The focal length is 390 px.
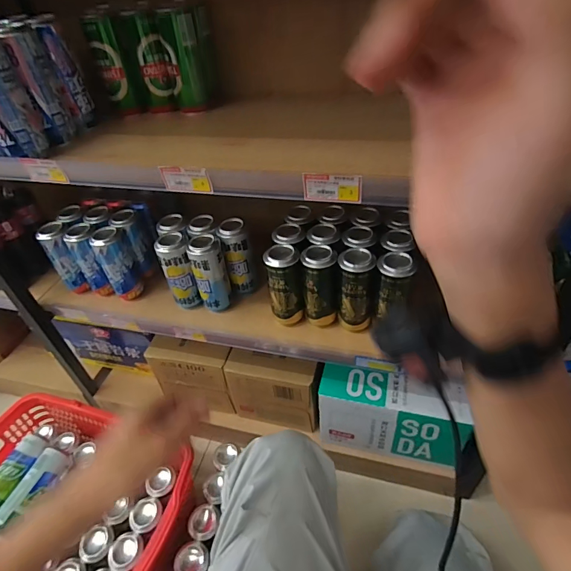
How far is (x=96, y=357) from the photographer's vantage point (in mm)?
1106

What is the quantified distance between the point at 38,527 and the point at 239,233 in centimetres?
55.1

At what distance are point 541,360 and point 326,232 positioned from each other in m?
0.525

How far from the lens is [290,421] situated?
3.041 feet

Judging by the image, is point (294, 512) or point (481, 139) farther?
point (294, 512)

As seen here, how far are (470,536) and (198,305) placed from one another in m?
0.683

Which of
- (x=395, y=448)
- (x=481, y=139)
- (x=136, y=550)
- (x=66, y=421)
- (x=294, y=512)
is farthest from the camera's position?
(x=66, y=421)

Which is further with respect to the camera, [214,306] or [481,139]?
[214,306]

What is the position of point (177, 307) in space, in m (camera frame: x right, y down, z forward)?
(-0.231, 0.047, 0.828)

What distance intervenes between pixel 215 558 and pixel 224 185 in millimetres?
522

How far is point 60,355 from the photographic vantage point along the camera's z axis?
37.15 inches

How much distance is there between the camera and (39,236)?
78.3 centimetres

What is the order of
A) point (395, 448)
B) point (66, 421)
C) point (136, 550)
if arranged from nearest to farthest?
point (136, 550), point (395, 448), point (66, 421)

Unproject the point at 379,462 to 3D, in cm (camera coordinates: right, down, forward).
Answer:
(22.0, 41.3, 90.8)

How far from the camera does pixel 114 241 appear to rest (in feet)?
2.528

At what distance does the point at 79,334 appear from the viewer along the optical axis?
106.0 cm

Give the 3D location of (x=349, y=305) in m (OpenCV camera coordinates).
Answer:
(0.114, 0.035, 0.700)

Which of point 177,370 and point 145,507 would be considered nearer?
point 145,507

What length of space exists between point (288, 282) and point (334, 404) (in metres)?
0.292

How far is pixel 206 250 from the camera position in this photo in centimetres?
71.7

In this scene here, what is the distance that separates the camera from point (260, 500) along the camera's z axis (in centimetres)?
56.2

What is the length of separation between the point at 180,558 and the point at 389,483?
0.488 meters

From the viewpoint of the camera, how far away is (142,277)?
0.894 meters
